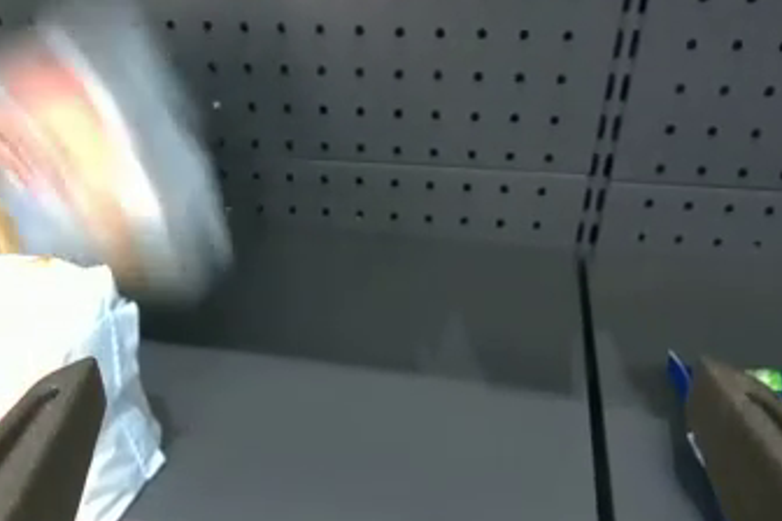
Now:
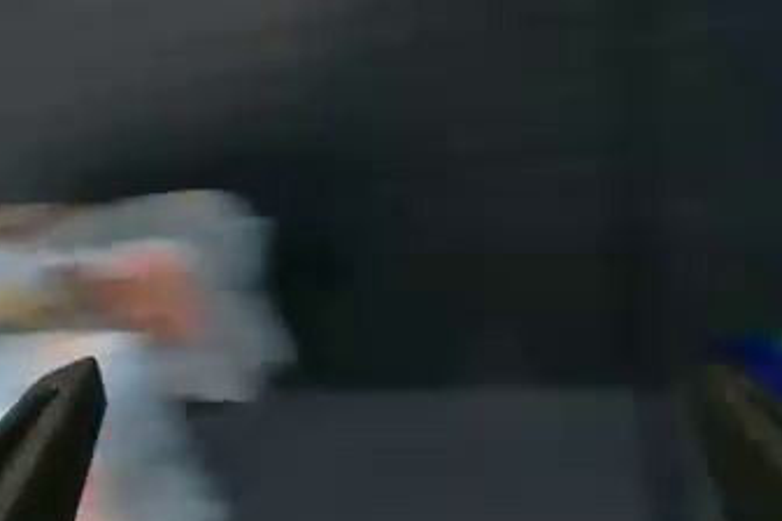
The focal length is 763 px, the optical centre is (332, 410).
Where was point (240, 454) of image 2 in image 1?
[189, 410]
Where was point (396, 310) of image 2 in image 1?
[352, 288]
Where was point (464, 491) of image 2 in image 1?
[409, 473]
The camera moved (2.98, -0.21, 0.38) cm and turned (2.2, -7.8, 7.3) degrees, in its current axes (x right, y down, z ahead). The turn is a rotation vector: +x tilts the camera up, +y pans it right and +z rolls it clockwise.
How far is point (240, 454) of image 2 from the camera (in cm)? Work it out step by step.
In image 1: (189, 410)
Lens distortion: small
Corrected for the turn = (189, 410) rotated by (-2.2, 7.8, -7.3) degrees = (297, 450)
Parallax in x = 297 - 240 = 57 px
Pixels from centre = 297 - 332 = -35 px
Depth = (focal length · move right - pixels from centre · move ahead) / parallax = (763 · 2.98 - (-35) · 0.38) / 57 = (2273.74 - (-13.3)) / 57 = 2287.04 / 57 = 40.1 cm
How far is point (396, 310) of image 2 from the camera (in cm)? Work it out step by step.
In image 1: (352, 288)
Lens distortion: small
Corrected for the turn = (352, 288) rotated by (-2.2, 7.8, -7.3) degrees = (442, 308)
Parallax in x = 442 - 396 = 46 px
Pixels from centre = 442 - 332 = 110 px
Depth = (focal length · move right - pixels from centre · move ahead) / parallax = (763 · 2.98 - 110 · 0.38) / 46 = (2273.74 - 41.8) / 46 = 2231.94 / 46 = 48.5 cm
